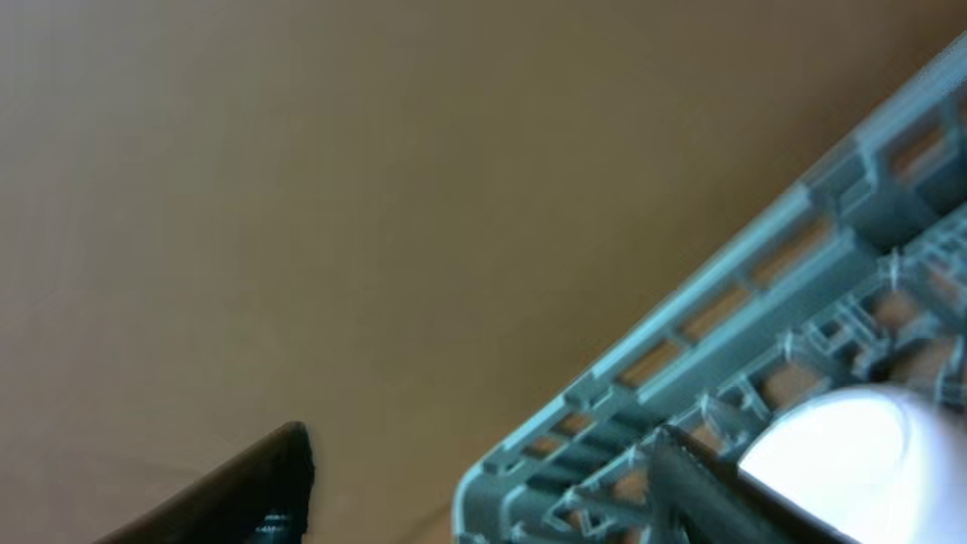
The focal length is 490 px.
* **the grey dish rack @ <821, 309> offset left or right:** Right 7.9 in
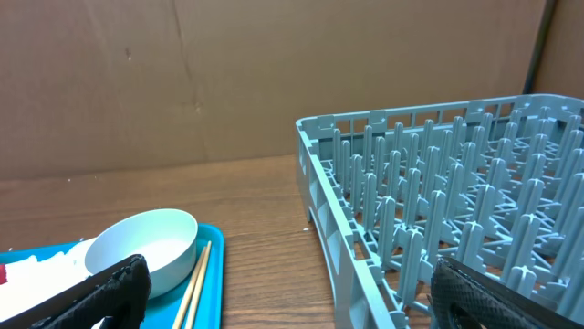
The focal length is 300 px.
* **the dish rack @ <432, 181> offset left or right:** Right 7.4 in
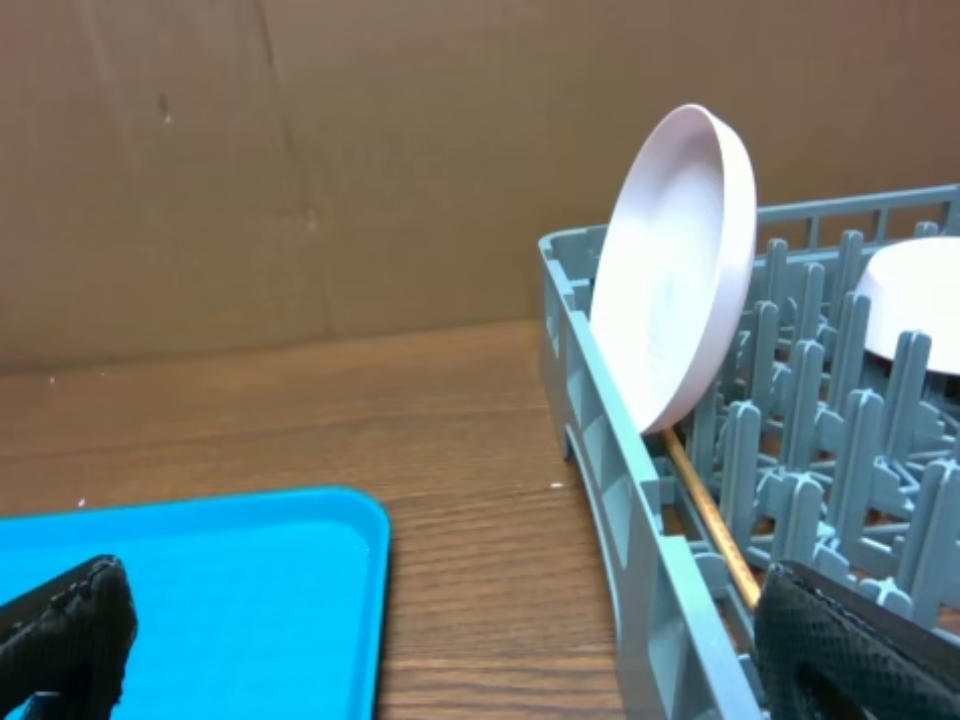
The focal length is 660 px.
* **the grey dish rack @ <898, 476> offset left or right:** Right 9.1 in
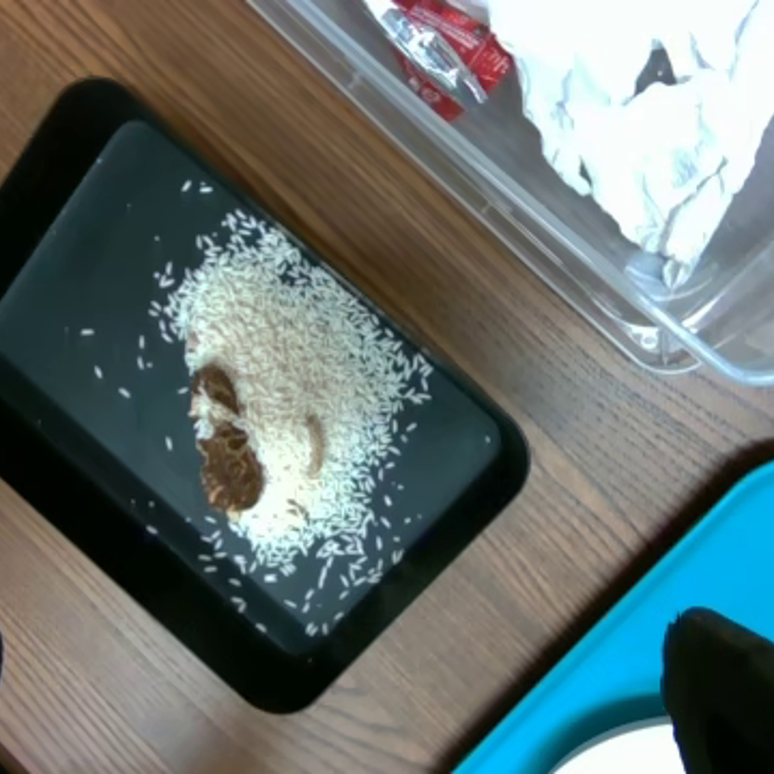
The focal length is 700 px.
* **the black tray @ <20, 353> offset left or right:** Left 6.7 in
